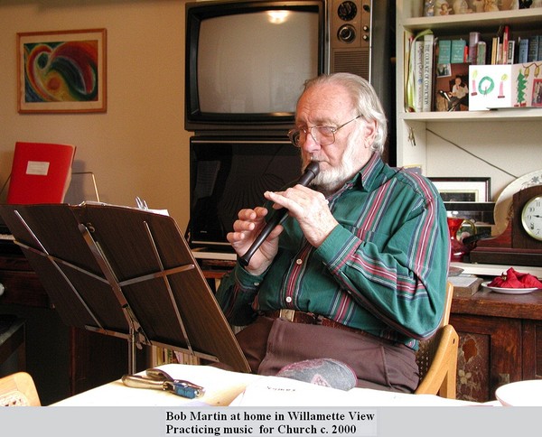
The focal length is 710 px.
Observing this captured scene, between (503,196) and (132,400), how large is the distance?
5.98 ft

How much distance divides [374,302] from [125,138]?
1888mm

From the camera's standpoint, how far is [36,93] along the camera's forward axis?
3184 mm

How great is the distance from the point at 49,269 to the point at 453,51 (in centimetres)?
152

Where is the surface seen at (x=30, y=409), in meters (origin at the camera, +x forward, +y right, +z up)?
(0.82, -0.28, -0.22)

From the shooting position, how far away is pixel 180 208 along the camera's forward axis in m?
2.99

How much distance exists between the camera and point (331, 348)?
4.85 ft

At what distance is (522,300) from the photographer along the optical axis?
1.99 metres

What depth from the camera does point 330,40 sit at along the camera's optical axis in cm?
221

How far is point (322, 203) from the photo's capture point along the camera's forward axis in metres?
1.47

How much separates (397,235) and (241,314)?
479 mm

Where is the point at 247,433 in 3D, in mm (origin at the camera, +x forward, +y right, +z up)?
(776, -25, -236)

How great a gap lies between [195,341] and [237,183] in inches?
39.4

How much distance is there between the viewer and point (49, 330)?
10.7 feet

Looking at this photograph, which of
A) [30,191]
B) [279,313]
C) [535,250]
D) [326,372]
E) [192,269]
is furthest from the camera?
[30,191]

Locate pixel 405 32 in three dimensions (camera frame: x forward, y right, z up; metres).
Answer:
(2.36, 0.45, 0.62)

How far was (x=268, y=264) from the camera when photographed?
1.66m

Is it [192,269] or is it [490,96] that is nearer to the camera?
[192,269]

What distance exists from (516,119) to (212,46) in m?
1.07

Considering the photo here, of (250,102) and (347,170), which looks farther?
(250,102)

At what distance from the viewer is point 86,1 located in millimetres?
3080

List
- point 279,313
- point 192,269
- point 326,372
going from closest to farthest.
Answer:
point 326,372
point 192,269
point 279,313

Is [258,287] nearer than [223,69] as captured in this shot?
Yes
